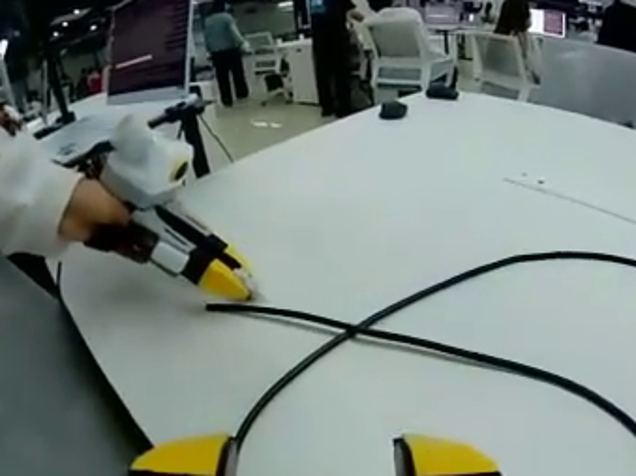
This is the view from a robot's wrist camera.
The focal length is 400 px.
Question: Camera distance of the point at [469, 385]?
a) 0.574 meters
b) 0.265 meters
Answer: b

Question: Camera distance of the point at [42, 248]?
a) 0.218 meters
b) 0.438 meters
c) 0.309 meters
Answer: c

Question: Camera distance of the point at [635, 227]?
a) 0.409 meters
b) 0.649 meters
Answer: a

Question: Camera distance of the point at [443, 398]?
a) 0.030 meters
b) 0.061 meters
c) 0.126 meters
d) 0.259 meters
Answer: d

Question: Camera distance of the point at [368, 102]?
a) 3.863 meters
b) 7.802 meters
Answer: a

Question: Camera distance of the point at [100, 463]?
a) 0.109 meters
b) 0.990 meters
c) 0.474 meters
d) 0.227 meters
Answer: d

